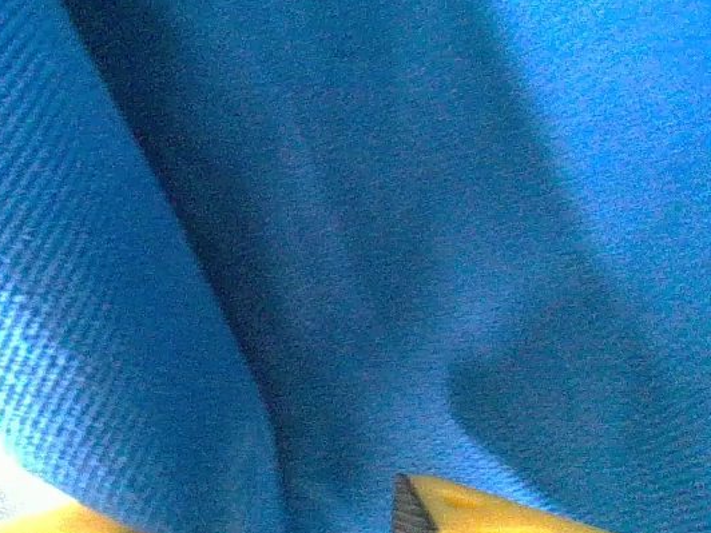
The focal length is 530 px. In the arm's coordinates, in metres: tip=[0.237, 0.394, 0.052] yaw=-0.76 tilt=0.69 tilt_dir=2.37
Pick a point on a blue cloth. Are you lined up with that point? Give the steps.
Blue cloth: at (332, 183)
Going straight down, the gripper lands at: (380, 412)
Offset right in the image ≈ -0.014 m
Offset up in the image ≈ 0.049 m
Image right, in the arm's axes = (cos(yaw), sin(yaw)) = (cos(-0.76), sin(-0.76)) = (0.725, -0.689)
Image up, in the arm's axes = (-sin(yaw), cos(yaw)) = (0.689, 0.725)
Move = offset right × image right + offset up × image up = -0.014 × (0.725, -0.689) + 0.049 × (0.689, 0.725) = (0.024, 0.045) m
Goal = tip + move = (0.237, 0.394) + (0.024, 0.045) = (0.261, 0.439) m
Distance to move = √(0.024² + 0.045²) = 0.051 m
Lined up (within 0.02 m)? 0.051 ≥ 0.02, so no
